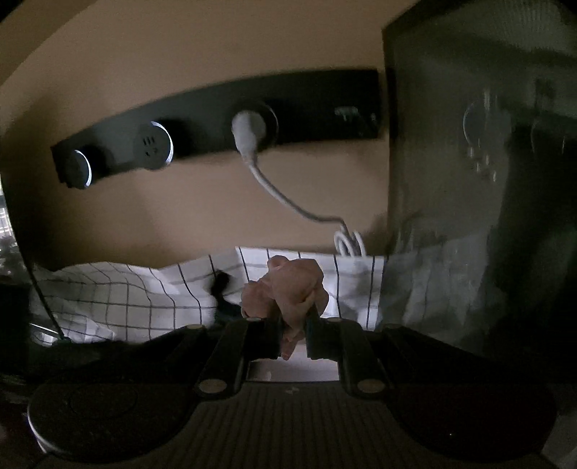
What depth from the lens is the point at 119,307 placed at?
15.68 inches

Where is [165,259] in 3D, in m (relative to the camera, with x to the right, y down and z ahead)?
(-0.201, 0.027, 0.394)

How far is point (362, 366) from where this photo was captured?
0.062 m

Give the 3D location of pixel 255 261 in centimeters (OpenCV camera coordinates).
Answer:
(-5.2, 2.7, 37.8)

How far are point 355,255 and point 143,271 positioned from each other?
30.4 centimetres

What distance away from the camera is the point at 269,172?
0.317 m

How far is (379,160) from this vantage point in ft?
0.980

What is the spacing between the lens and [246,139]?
0.761ft

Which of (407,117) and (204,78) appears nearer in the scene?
(407,117)

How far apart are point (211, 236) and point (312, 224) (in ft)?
0.469

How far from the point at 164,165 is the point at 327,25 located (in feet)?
0.792

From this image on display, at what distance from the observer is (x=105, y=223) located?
0.366 metres

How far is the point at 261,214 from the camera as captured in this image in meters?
0.347

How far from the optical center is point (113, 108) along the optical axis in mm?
264

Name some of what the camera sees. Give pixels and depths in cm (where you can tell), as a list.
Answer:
- white plug (249, 134): 23.1 cm
- coiled cable (348, 244)
- black socket strip (317, 101): 25.2 cm
- crumpled pink soft toy (292, 285): 11.6 cm
- white checked cloth (126, 299): 40.6 cm
- dark glassy panel (469, 180)

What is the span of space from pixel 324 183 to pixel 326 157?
0.033m

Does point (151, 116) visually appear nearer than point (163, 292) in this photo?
Yes

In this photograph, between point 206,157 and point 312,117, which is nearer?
point 312,117
